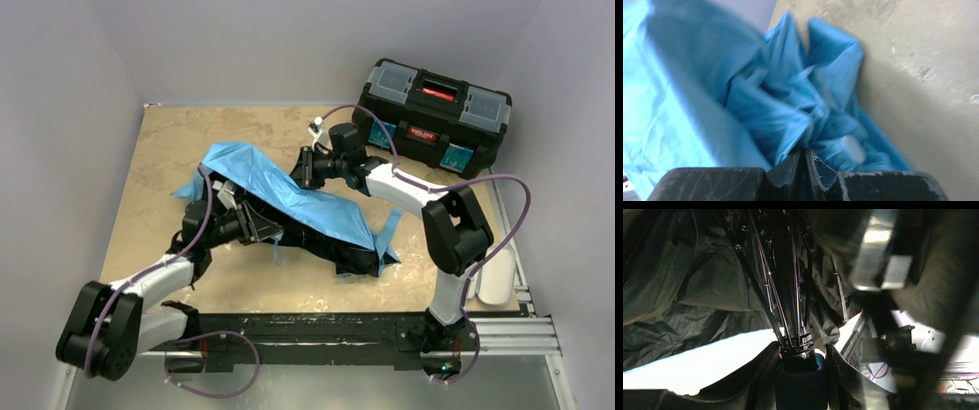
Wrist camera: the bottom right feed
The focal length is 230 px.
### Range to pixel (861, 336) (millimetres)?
598 millimetres

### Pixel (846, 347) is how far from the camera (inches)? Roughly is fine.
21 inches

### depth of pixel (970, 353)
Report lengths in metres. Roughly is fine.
0.72 metres

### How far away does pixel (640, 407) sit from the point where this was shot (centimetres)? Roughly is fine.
3 centimetres

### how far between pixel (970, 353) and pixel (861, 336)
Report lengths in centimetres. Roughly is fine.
44 centimetres

